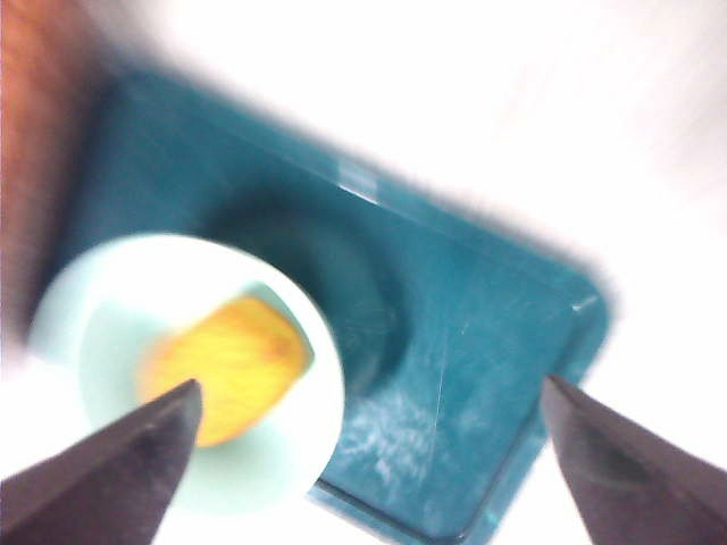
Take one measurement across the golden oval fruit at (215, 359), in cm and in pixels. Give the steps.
Real span ≈ 4.9 cm
Edges: (189, 327), (261, 418)
Apparent span = √((261 − 189)² + (418 − 327)²) = 116 px
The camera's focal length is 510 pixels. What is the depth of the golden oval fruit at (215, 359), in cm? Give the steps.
Distance = focal length × real span ÷ apparent span = 510 × 4.9 ÷ 116 = 21.5 cm
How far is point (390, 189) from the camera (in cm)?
22.9
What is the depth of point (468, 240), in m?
0.23
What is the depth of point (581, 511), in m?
0.10
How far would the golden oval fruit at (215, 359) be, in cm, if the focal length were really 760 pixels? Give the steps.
Distance = focal length × real span ÷ apparent span = 760 × 4.9 ÷ 116 = 32.1 cm
